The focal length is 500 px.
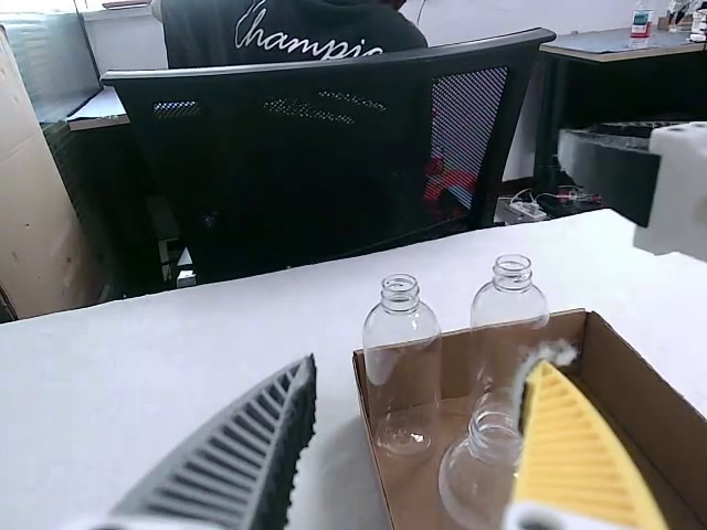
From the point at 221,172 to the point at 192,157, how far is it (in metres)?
0.04

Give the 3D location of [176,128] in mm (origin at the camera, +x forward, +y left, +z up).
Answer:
(617, 207, 164)

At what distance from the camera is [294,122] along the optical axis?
629mm

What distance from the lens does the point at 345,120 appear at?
64.0cm

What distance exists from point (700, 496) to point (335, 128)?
1.699ft

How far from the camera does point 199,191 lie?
0.67 metres

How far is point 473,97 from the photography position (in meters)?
0.66

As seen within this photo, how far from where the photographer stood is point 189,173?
65.2cm

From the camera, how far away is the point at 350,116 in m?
0.64

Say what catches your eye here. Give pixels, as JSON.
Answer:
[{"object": "cardboard box", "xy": [635, 381]}]

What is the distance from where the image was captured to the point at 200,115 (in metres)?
0.61

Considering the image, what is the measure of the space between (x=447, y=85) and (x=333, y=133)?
0.16 meters

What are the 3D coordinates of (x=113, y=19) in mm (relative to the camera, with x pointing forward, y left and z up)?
(1689, 778, 816)

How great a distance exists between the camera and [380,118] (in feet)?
2.12
